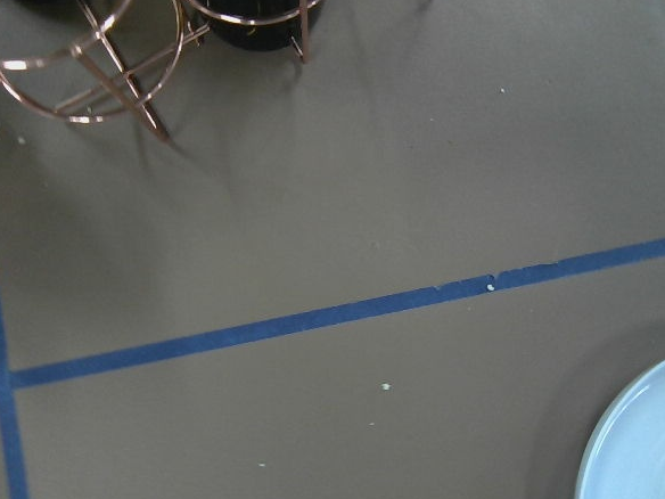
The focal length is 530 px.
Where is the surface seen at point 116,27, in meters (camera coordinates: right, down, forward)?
(-0.119, -0.122, 0.289)

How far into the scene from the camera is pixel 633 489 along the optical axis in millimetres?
288

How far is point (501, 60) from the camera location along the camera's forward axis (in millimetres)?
302

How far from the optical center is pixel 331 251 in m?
0.289

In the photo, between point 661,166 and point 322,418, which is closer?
point 322,418

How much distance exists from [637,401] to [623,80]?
180 mm

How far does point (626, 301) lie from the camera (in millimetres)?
297

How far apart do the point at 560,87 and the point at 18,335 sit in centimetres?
32.7

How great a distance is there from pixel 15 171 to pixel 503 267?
0.270m

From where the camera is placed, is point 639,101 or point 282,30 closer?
point 282,30

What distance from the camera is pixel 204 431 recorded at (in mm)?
278

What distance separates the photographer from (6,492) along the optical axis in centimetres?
26.9

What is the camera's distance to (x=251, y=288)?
0.934 ft

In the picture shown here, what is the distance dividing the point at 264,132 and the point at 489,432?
0.203m

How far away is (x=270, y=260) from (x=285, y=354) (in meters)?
0.051

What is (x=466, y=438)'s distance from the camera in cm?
28.6

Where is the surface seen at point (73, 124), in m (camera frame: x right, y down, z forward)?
(-0.141, -0.068, 0.285)

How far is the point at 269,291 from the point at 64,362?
114mm

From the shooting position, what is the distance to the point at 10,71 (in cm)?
28.5

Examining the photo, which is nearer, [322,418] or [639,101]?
[322,418]

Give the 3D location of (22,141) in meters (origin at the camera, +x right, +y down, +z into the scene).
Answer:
(-0.168, -0.058, 0.283)
